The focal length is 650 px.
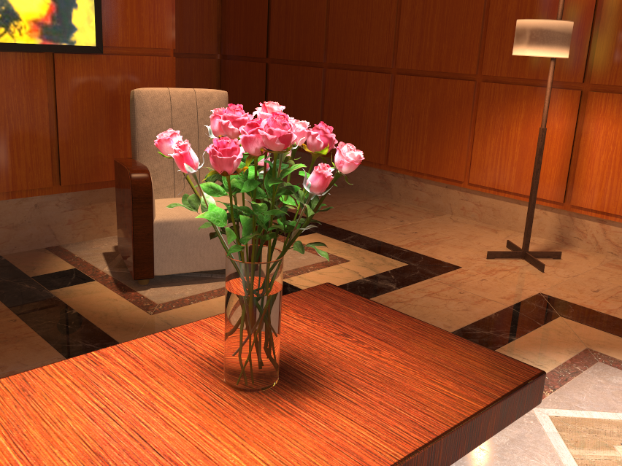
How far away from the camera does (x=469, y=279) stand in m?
3.68

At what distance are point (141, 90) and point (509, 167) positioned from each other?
2620 mm

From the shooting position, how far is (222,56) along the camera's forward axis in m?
6.91

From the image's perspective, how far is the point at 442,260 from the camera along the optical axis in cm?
399

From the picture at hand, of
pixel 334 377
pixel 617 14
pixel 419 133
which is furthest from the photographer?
pixel 419 133

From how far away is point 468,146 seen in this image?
4.88 metres

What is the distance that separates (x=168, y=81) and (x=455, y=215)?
7.96 ft

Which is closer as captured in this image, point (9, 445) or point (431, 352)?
point (9, 445)

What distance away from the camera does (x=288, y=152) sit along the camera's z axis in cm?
128

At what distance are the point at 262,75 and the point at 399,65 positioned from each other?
68.7 inches

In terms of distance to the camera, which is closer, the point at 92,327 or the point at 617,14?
the point at 92,327

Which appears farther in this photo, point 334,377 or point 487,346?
point 487,346

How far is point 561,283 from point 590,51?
1548 millimetres

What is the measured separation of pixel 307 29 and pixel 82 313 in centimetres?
382

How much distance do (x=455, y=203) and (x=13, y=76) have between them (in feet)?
10.6

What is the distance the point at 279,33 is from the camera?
6168 mm

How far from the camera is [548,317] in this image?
321 cm

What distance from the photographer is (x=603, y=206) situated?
4.20m

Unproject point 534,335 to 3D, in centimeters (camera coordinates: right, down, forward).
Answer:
(103, 47, 299)

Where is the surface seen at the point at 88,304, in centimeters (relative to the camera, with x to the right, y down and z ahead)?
(-105, 34, 307)

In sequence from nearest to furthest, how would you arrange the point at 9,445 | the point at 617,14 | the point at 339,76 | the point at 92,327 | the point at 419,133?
the point at 9,445, the point at 92,327, the point at 617,14, the point at 419,133, the point at 339,76

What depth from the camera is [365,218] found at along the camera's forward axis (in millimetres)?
4880

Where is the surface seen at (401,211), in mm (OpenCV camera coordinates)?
(716, -168, 5136)
